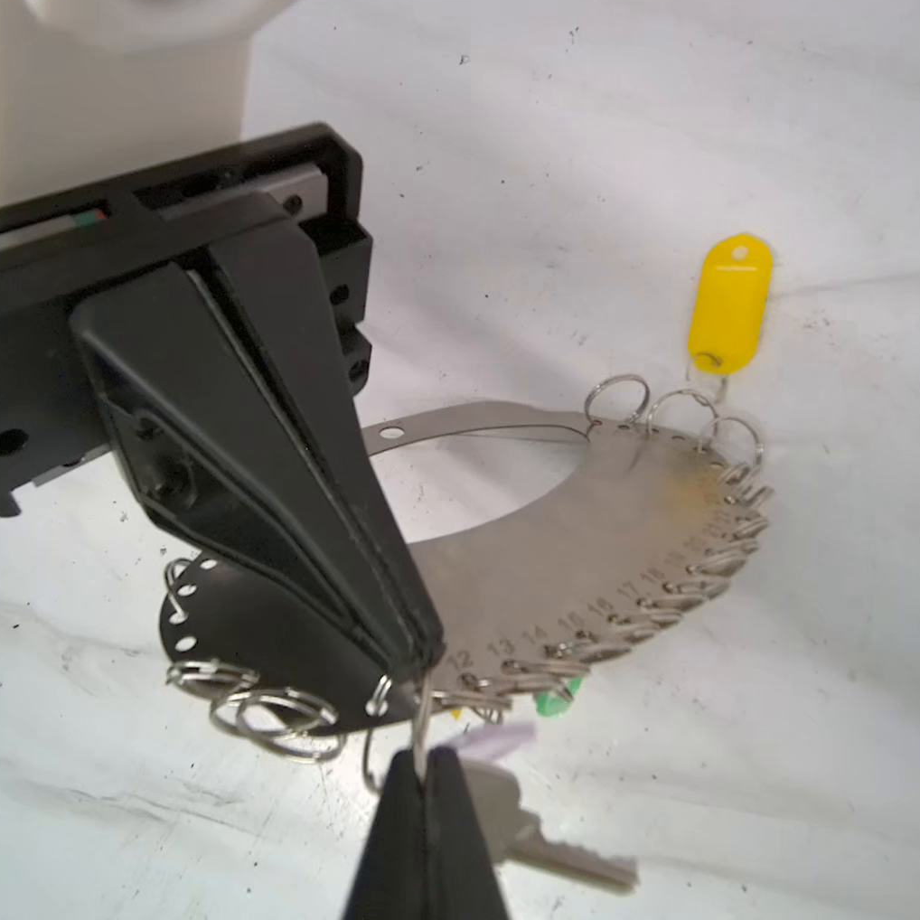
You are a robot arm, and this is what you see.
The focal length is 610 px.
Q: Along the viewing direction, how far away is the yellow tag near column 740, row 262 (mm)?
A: About 215 millimetres
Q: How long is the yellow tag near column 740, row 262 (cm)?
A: About 5.0 centimetres
